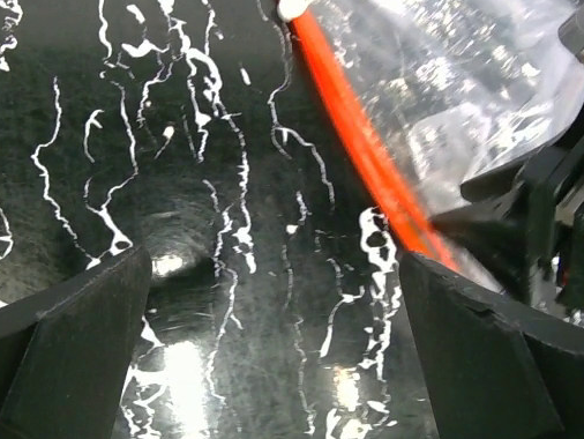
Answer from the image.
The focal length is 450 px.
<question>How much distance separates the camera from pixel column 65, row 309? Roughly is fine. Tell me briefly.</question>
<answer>In camera coordinates, pixel column 65, row 309 has a depth of 4 in.</answer>
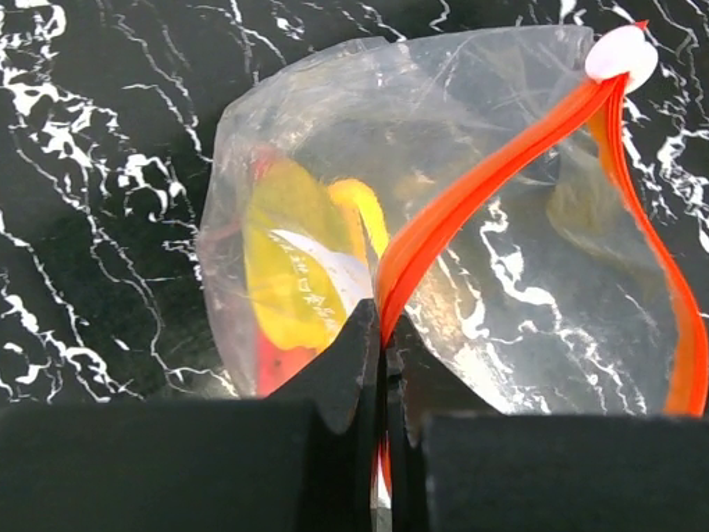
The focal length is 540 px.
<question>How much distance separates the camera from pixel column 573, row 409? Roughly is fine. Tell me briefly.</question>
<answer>In camera coordinates, pixel column 573, row 409 has a depth of 14 in.</answer>
